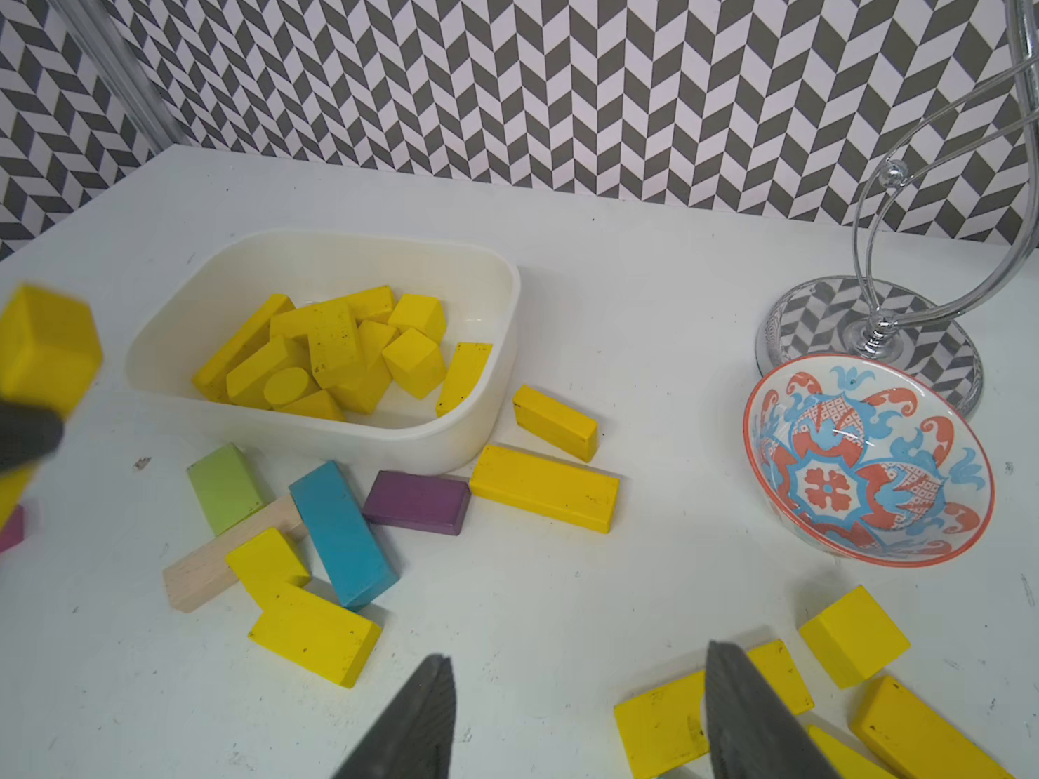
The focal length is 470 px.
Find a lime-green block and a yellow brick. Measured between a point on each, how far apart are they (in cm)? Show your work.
Lime-green block: pixel (223, 481), depth ≈ 30.4 cm
Yellow brick: pixel (855, 639), depth ≈ 22.5 cm
Difference across the image ≈ 36.0 cm
Depth difference = 30.4 − 22.5 = 7.9 cm
Total distance = √(difference across the image² + depth difference²) = √(36.0² + 7.9²) = 36.9 cm
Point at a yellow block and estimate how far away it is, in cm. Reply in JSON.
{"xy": [36, 364], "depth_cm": 12.5}
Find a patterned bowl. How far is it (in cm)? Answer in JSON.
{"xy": [869, 464], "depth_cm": 29.2}
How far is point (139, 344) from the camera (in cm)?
31.7
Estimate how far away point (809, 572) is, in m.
0.272
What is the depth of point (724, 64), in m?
0.396
